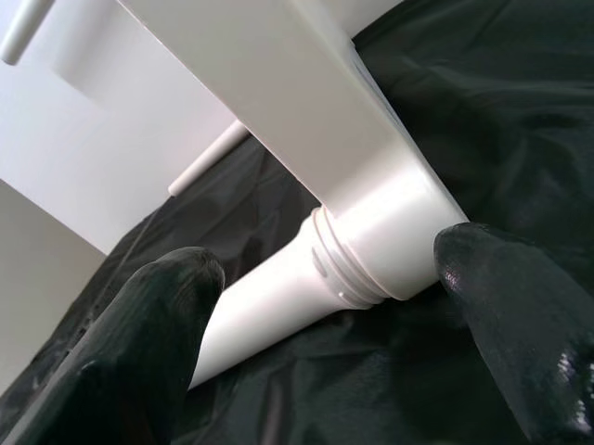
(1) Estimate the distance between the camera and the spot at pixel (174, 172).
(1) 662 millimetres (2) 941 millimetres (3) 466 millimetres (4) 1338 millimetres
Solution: (1)
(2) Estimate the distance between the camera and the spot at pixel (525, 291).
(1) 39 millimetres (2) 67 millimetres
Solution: (2)
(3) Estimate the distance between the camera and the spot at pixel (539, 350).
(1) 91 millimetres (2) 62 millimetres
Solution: (2)
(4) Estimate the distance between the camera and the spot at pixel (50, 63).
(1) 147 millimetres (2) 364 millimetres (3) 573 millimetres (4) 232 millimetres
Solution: (3)
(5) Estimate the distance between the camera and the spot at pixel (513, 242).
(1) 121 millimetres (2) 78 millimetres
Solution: (2)
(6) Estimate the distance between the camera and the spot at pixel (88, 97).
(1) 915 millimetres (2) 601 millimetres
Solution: (2)
